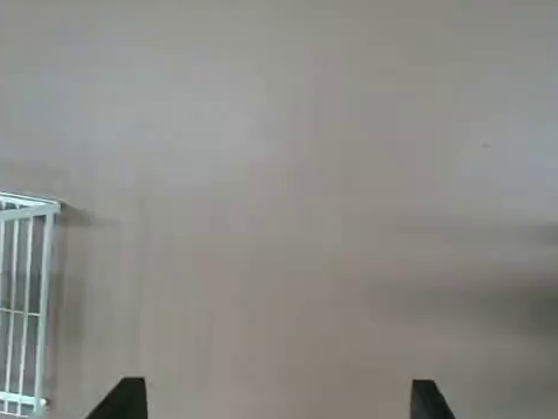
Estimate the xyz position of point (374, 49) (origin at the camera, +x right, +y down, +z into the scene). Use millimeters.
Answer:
(123, -206, 592)

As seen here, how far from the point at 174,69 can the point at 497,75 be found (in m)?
0.422

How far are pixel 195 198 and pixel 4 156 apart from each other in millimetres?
274

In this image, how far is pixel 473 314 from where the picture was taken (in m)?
0.604

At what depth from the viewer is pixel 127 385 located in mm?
131

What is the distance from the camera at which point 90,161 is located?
2.104ft

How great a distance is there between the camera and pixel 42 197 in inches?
25.69

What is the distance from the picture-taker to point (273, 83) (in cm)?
60.8

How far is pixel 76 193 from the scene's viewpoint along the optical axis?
0.647 meters

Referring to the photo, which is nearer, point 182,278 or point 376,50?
point 376,50

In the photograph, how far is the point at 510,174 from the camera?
23.04 inches

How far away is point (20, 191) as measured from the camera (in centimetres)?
65.5

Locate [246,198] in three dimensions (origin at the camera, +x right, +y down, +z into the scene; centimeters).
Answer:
(-4.3, -1.3, 62.3)

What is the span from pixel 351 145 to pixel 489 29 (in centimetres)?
22.6

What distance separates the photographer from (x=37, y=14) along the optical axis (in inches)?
24.91

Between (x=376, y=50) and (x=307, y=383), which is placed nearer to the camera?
(x=376, y=50)

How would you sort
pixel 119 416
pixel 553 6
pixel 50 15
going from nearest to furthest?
pixel 119 416 < pixel 553 6 < pixel 50 15

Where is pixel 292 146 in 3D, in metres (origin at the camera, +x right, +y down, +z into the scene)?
(0.019, -0.083, 0.612)

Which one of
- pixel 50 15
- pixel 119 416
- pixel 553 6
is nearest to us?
pixel 119 416

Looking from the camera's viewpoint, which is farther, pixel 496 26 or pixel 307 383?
pixel 307 383

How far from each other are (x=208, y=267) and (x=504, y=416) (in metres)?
0.474

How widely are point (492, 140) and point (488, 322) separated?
249 millimetres

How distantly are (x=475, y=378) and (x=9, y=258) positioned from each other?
68.4cm
